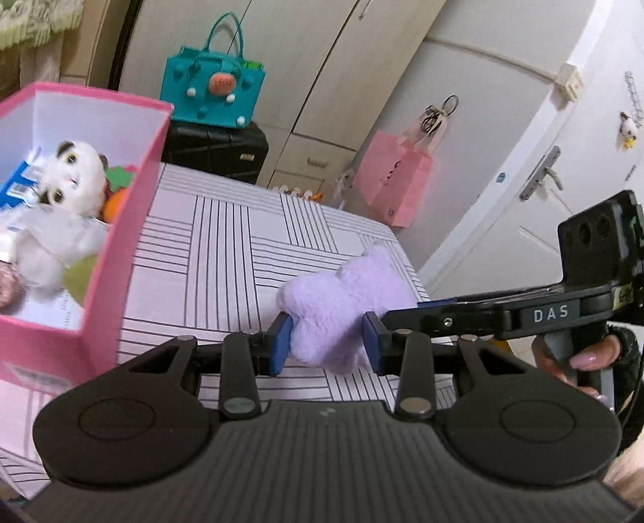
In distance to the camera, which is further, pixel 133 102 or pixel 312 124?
pixel 312 124

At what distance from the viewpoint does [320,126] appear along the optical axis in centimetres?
116.0

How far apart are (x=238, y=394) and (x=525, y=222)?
1.122 m

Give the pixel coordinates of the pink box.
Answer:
(133, 209)

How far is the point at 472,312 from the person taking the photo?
14.0 centimetres

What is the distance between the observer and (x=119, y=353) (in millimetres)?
179

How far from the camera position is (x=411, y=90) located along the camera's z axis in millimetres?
1079

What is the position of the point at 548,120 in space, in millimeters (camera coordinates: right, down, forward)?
(641, -370, 630)

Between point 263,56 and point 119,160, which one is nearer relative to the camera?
point 119,160

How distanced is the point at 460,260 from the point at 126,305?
3.219 feet

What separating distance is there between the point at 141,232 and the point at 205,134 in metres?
0.636

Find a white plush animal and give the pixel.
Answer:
[68, 193]

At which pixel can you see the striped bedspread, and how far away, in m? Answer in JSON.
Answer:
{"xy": [226, 241], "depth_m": 0.328}

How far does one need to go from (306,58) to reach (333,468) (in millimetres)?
1139

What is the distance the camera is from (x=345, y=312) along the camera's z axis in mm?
150

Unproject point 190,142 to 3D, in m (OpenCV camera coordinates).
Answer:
(-0.397, -0.313, 0.784)

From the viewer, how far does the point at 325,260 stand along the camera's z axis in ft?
1.282

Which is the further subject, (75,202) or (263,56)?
(263,56)

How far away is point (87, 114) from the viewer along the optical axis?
9.31 inches

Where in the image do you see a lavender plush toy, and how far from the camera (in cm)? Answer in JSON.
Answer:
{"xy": [342, 305], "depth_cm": 15.2}

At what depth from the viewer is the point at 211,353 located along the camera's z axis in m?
0.092
